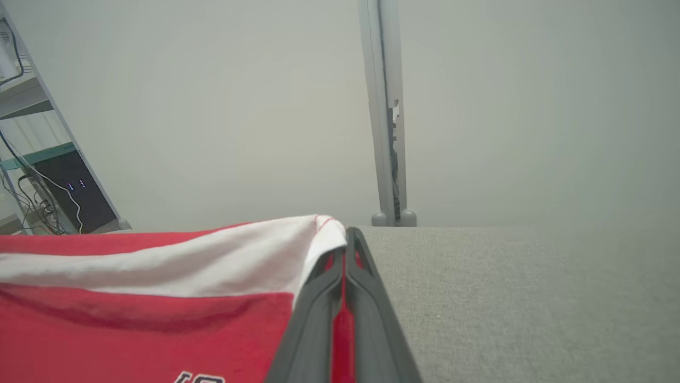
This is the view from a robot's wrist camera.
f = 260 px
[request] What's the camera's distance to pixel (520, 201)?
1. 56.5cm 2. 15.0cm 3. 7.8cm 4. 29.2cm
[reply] 1.
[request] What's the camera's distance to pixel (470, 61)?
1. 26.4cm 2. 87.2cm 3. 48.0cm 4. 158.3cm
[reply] 3.
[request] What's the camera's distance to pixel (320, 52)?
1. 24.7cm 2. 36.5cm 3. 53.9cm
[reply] 3.
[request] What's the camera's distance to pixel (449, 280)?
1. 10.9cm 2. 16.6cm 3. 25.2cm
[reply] 3.
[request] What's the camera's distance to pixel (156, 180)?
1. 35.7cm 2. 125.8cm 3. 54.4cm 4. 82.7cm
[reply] 4.
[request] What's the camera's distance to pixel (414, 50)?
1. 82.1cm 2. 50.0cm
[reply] 2.
